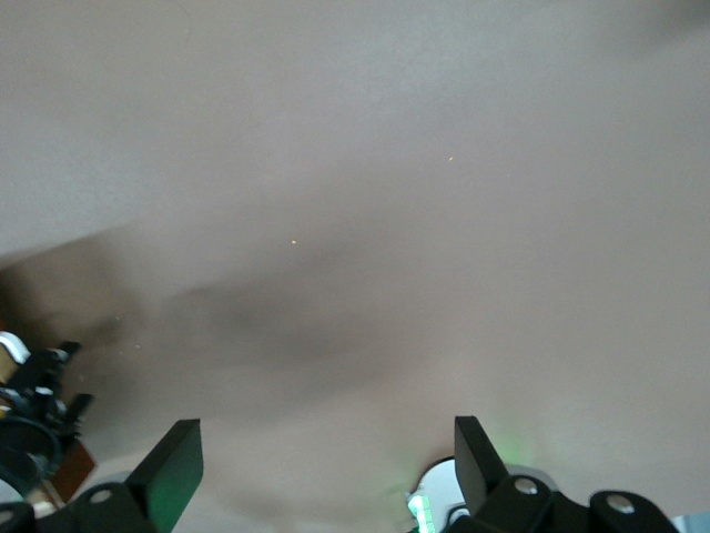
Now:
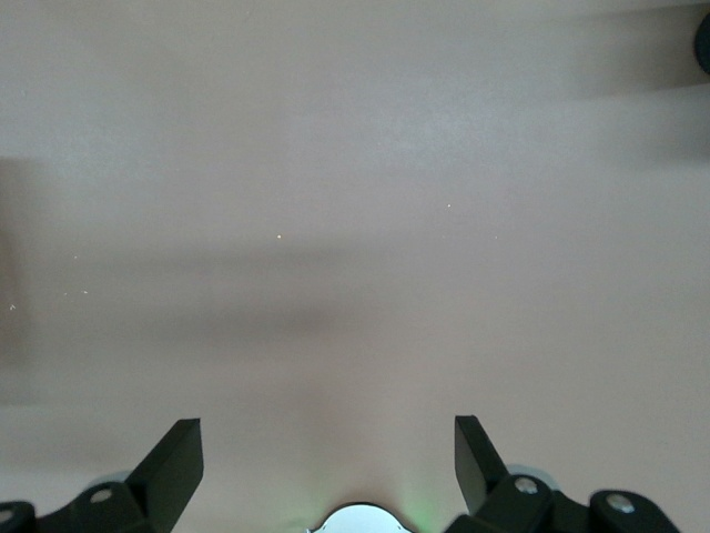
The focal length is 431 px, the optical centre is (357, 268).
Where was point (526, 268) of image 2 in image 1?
[548, 196]
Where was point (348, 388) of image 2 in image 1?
[405, 360]
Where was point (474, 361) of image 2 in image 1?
[520, 302]
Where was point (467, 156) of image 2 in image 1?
[455, 101]
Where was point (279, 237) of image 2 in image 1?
[293, 242]
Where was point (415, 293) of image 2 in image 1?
[443, 255]
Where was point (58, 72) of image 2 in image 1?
[35, 154]
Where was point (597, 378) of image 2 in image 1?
[651, 281]
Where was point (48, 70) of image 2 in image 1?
[25, 155]
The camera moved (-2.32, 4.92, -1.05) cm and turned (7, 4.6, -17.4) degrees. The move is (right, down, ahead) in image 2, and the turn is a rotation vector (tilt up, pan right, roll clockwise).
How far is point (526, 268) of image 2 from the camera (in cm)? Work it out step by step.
Same point in image 1: (548, 196)
Lens distortion: small
With the camera's turn undone = (548, 196) rotated by (-7, -4.6, 17.4) degrees = (512, 303)
Parallax in y = 303 - 268 = 35 px
Pixels from centre = 303 - 268 = 35 px
Depth = (focal length * move down - pixels from centre * move ahead) / parallax = (431 * 4.92 - 35 * (-1.05)) / 35 = (2120.52 - (-36.75)) / 35 = 2157.27 / 35 = 61.6 cm
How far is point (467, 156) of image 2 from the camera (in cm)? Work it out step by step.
Same point in image 1: (455, 101)
Lens distortion: small
With the camera's turn undone = (455, 101) rotated by (-7, -4.6, 17.4) degrees = (452, 190)
Parallax in y = 190 - 156 = 34 px
Pixels from centre = 190 - 268 = -78 px
Depth = (focal length * move down - pixels from centre * move ahead) / parallax = (431 * 4.92 - (-78) * (-1.05)) / 34 = (2120.52 - 81.9) / 34 = 2038.62 / 34 = 60.0 cm
